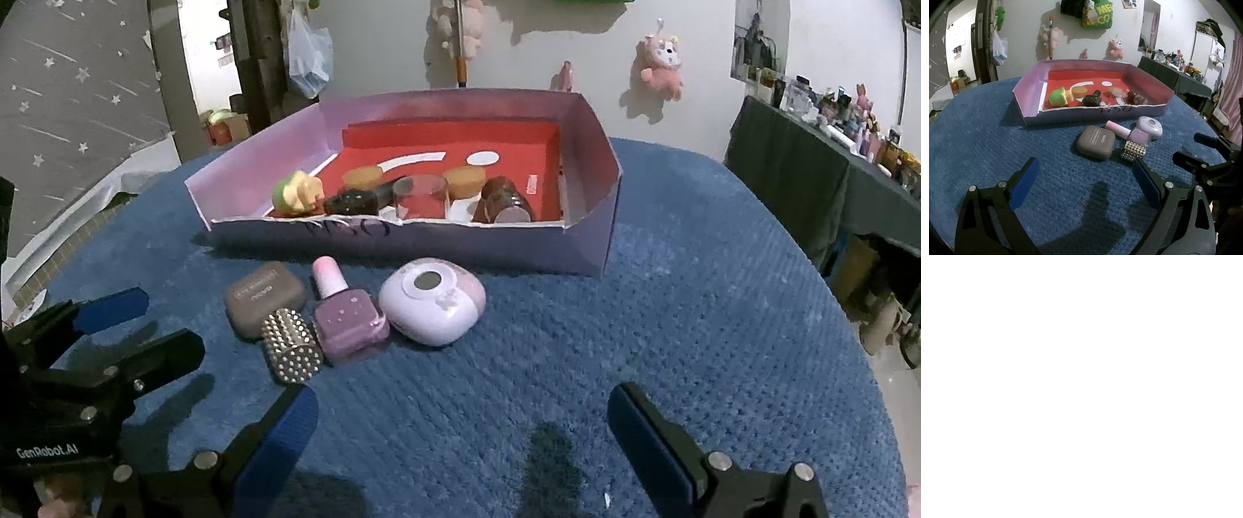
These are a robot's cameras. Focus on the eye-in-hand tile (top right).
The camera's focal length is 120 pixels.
Where along the depth axis is the brown case at pixel x=1096, y=142, counting from the camera (centimetres)?
Answer:
15.8
What's the minimum gripper opening that fits around the brown case at pixel x=1096, y=142 (centimetres)?
Answer:
4.7
